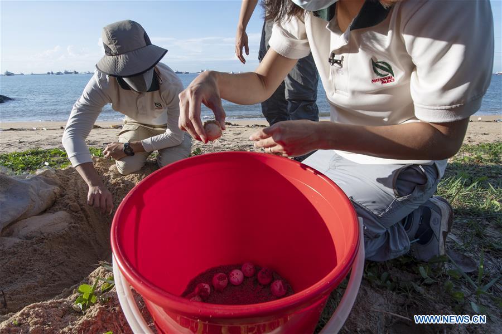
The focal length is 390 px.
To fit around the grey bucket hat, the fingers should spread 0.27 meters.
